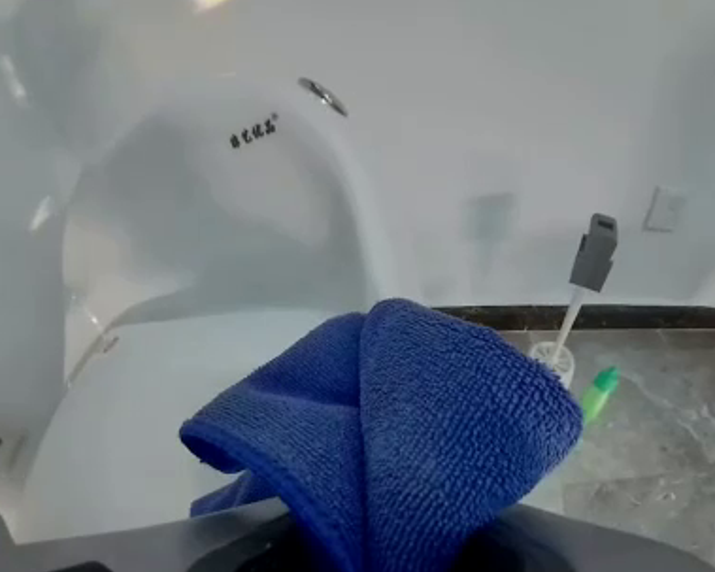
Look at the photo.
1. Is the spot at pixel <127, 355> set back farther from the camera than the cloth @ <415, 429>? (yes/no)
Yes
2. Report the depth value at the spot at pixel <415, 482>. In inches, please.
2.2in or so.
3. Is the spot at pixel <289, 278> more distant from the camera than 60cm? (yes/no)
No
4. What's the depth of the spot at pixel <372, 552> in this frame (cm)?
It's about 5.3cm away.
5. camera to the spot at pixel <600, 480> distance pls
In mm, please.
Close to 361mm.
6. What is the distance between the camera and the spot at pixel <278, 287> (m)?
About 0.268m from the camera.
